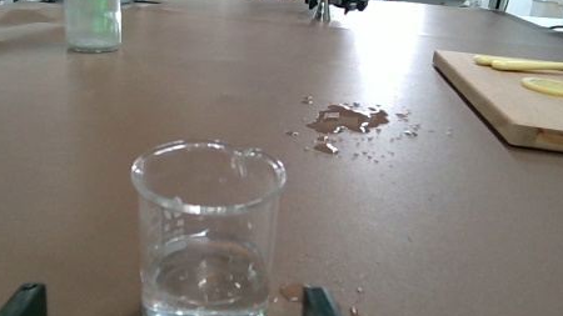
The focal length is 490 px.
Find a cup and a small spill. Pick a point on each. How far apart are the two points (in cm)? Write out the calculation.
Cup: at (209, 194), depth ≈ 16.4 cm
Small spill: at (292, 291), depth ≈ 19.0 cm
Difference across the image ≈ 5.3 cm
Depth difference = 19.0 - 16.4 = 2.6 cm
Distance = sqrt(difference across the image^2 + depth difference^2) = sqrt(5.3^2 + 2.6^2) = 5.9 cm
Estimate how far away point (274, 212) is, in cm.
17.2
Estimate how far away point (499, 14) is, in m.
1.417
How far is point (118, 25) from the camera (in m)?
0.633
